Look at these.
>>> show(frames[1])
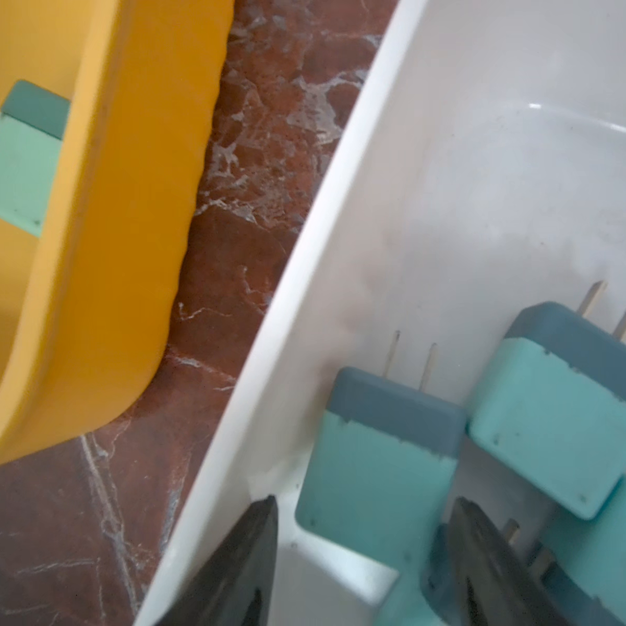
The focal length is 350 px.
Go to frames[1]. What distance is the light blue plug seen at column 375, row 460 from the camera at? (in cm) 10.2 cm
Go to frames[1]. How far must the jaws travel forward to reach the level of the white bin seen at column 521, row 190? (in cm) 7.4 cm
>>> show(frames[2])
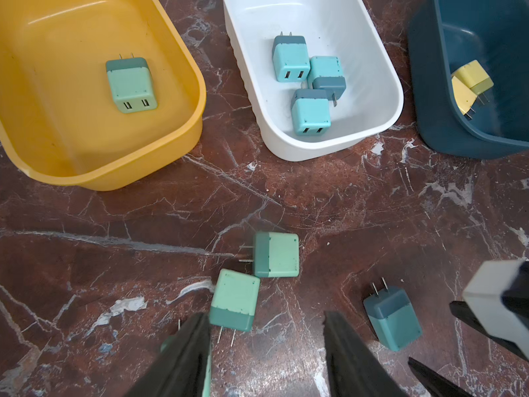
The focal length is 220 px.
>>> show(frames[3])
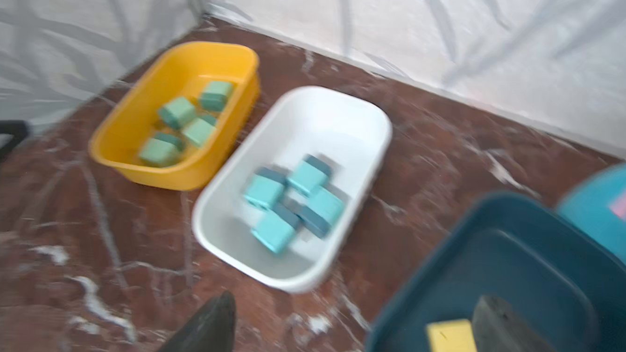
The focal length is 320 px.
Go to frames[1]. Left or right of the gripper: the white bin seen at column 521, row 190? right
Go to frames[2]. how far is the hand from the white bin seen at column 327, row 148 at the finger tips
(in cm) 16.8 cm
